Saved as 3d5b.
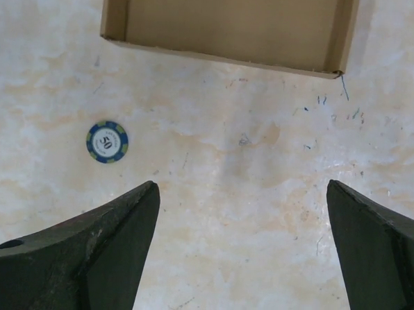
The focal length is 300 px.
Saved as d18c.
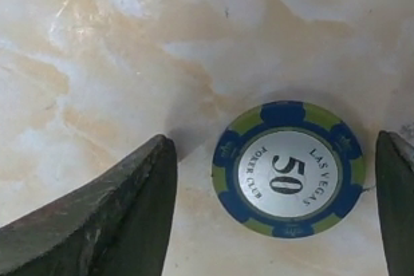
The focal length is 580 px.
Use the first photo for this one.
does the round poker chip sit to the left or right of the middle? left
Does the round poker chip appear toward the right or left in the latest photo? right
